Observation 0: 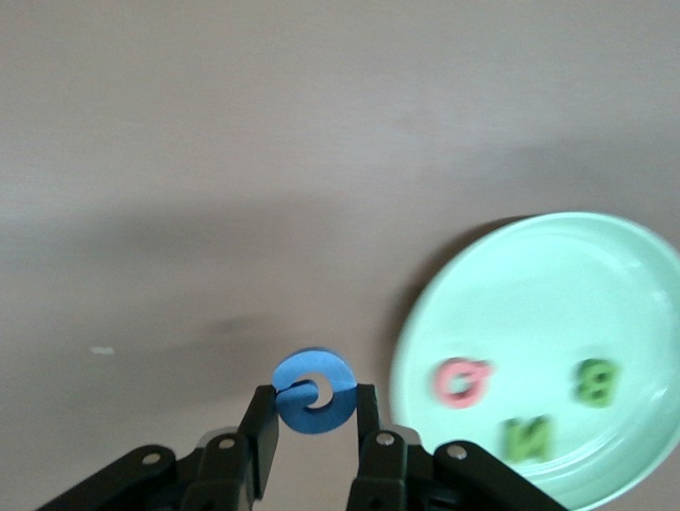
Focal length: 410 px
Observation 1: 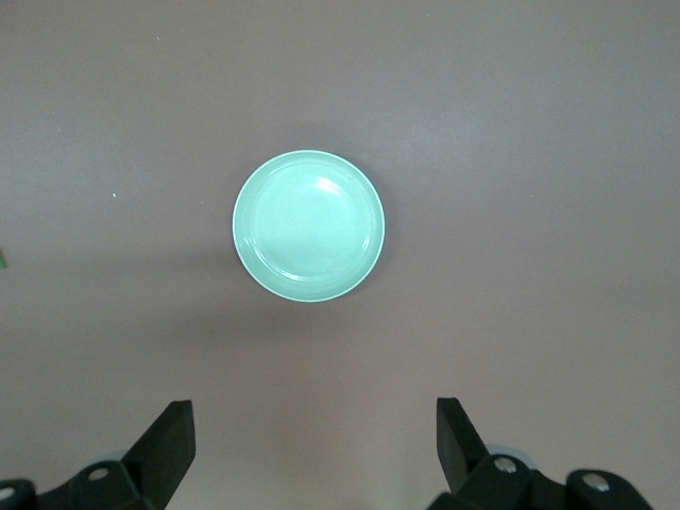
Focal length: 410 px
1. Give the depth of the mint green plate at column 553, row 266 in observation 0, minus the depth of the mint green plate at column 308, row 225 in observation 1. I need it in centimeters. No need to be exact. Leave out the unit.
-30
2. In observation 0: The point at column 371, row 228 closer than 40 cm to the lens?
Yes
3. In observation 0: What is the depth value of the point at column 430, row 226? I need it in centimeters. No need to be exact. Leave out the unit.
25
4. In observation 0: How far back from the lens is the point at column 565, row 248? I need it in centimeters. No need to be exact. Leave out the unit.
25
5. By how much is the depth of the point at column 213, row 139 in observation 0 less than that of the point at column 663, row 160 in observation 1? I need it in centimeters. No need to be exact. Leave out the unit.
31
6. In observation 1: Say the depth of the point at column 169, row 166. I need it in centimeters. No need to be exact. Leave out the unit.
55
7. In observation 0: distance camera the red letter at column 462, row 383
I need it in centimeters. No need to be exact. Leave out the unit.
26
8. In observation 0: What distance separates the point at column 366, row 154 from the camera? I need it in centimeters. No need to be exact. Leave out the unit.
24
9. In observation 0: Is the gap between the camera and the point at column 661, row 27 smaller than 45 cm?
Yes
